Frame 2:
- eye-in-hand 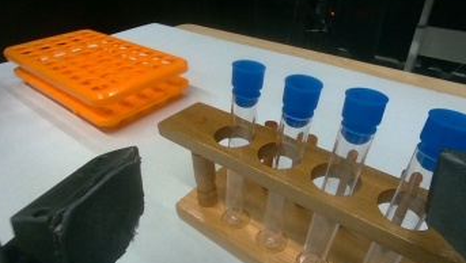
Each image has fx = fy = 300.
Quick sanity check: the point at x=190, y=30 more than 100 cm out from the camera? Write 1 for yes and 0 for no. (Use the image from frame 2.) 0
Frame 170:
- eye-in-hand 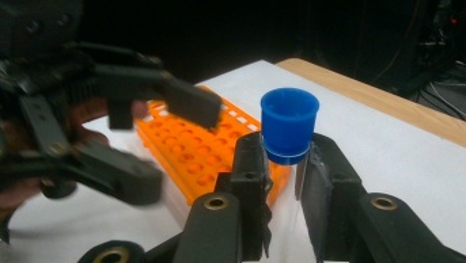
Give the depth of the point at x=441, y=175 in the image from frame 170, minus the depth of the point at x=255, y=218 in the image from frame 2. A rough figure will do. 13 cm
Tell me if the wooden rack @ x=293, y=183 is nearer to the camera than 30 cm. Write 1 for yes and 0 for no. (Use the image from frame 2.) 1
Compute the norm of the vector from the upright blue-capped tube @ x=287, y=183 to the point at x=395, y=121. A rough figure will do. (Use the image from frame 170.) 41 cm
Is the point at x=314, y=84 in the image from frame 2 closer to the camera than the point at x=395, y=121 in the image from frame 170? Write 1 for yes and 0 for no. 1
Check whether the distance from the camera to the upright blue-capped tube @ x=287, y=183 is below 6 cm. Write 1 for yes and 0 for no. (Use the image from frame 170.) 0
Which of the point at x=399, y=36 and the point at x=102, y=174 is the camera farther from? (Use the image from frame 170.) The point at x=399, y=36
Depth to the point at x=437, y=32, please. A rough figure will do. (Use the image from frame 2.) 141 cm
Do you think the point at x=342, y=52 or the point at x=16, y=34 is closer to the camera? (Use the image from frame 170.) The point at x=16, y=34
